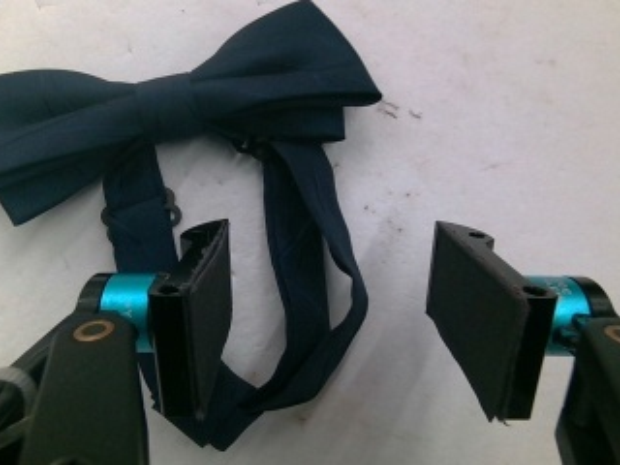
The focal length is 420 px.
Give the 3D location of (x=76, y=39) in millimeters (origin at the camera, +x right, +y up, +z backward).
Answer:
(-81, 66, -140)

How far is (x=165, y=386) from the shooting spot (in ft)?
0.233

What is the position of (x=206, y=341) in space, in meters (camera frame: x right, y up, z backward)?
(-0.019, -0.020, -0.077)

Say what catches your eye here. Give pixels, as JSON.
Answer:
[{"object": "dark navy cloth bow tie", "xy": [161, 107]}]

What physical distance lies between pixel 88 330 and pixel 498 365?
6.9 cm

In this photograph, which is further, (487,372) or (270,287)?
(270,287)

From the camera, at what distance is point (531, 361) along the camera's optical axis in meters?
0.071

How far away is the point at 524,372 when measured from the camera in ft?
0.236

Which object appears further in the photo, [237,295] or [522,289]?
[237,295]

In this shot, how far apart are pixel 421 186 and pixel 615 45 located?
9.0 cm

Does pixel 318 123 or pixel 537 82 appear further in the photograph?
pixel 537 82

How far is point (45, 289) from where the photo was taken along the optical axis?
0.122 metres

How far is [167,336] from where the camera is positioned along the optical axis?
69 mm

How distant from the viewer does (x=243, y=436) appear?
11.7 cm

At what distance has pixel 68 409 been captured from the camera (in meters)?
0.049

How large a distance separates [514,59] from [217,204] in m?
0.114

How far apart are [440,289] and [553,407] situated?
0.062 metres

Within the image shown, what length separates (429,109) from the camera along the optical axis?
0.143m
